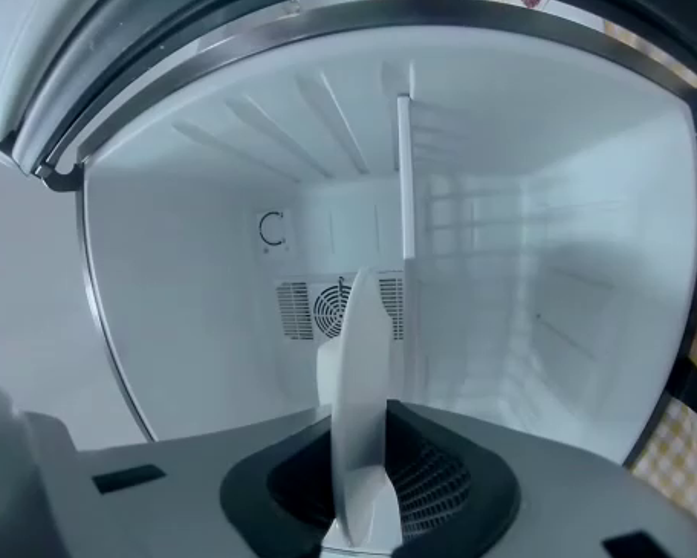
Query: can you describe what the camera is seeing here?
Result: the camera is looking into an empty white compartment that looks like the inside of a fridge or freezer, with a divider, ridged walls and a round fan grille at the back. a grey and black gripper with a pale finger sticks up from the bottom of the view. a bit of yellow and white checked cloth shows at the right edge.
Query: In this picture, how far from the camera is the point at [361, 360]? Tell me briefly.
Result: Around 9.5 cm.
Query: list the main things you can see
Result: gripper, white fridge-like compartment, divider, fan grille, slotted vents, checked cloth
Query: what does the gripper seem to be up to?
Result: reaching into an empty fridge-like compartment
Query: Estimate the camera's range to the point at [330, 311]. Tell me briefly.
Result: Estimated at 31.5 cm.
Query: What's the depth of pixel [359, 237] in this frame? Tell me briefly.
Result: Depth: 28.9 cm.
